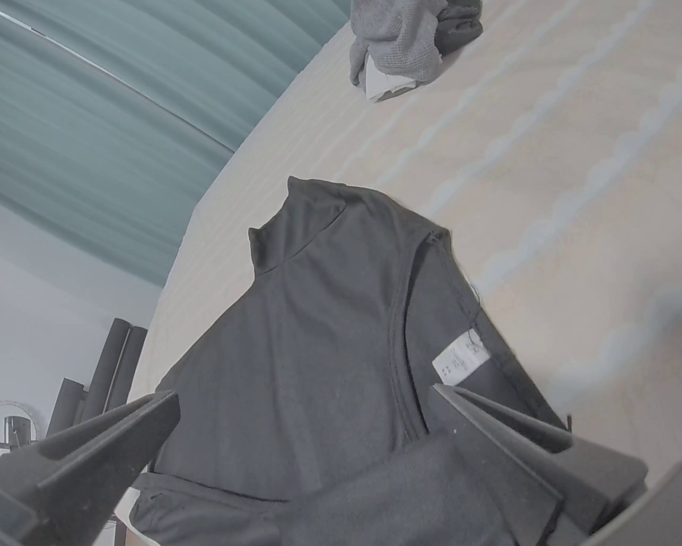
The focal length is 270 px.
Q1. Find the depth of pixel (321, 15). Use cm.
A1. That's 102.0cm.

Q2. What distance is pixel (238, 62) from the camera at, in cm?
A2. It's roughly 111.6cm from the lens.

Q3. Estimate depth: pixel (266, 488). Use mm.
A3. It's about 187mm away.

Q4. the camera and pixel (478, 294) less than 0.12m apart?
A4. No

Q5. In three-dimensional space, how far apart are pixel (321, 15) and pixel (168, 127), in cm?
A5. Looks like 105.9cm.

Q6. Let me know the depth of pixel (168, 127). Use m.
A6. 1.287m.

